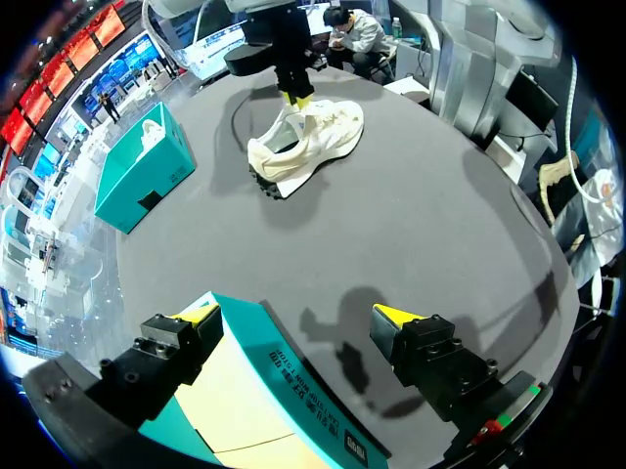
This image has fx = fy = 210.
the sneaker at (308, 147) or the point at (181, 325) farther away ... the sneaker at (308, 147)
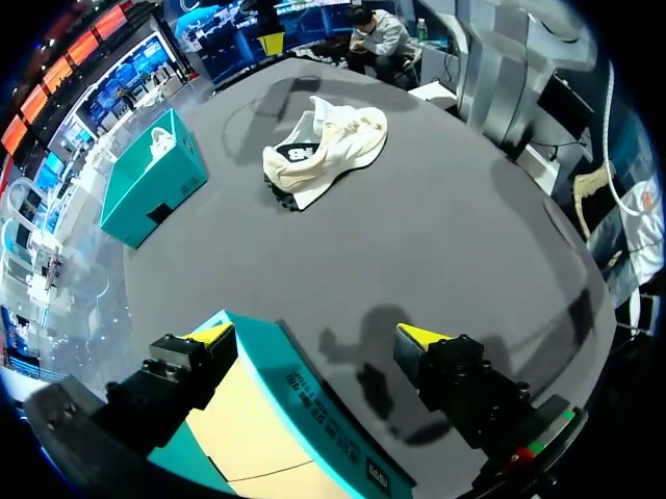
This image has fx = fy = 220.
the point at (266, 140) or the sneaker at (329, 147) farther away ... the point at (266, 140)
